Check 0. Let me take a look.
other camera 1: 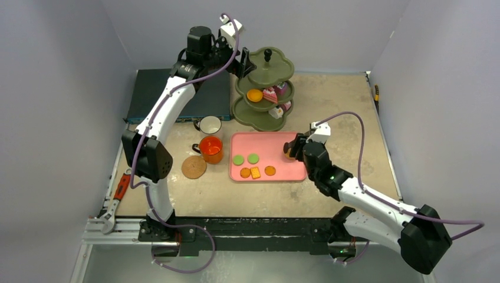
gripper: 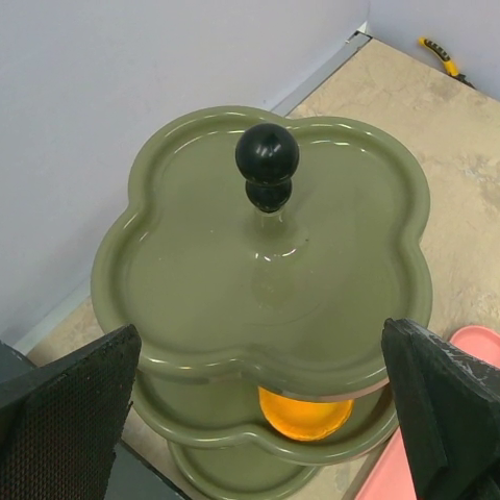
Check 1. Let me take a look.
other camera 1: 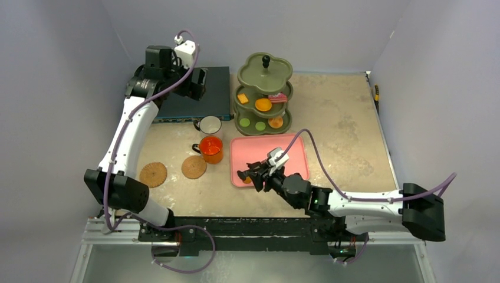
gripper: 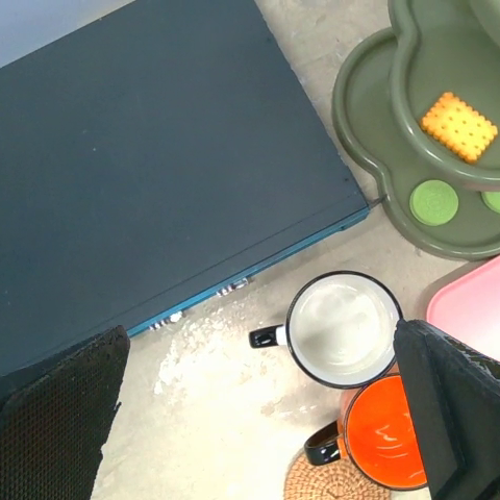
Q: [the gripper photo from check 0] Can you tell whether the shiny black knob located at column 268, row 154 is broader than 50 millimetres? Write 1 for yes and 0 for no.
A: 0
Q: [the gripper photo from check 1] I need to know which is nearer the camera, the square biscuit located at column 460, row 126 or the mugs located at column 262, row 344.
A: the square biscuit
